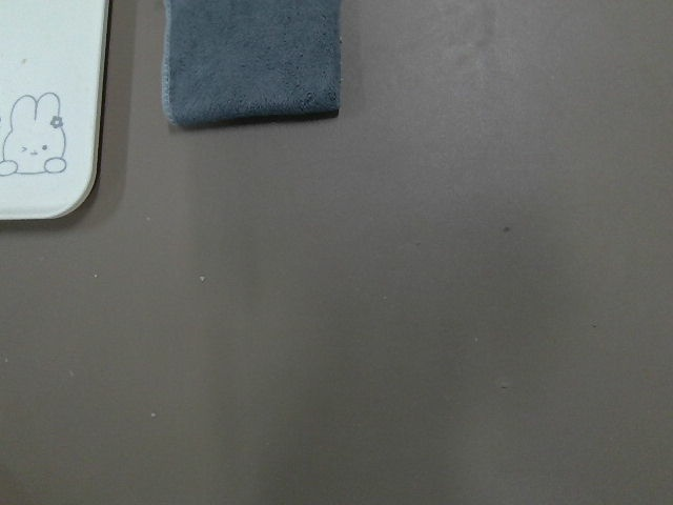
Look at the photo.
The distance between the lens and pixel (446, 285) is 302 millimeters.
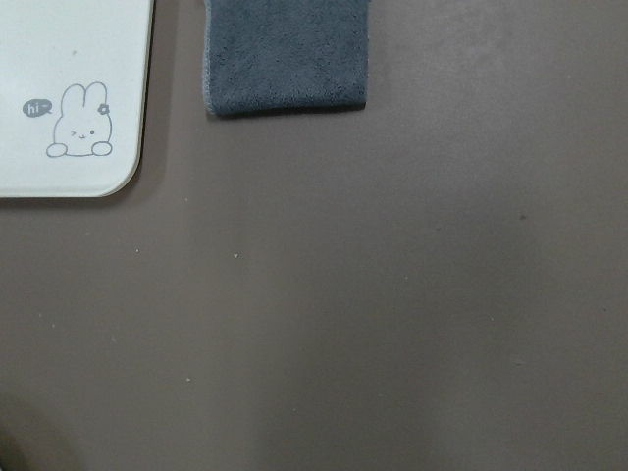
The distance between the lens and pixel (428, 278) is 307 millimeters.
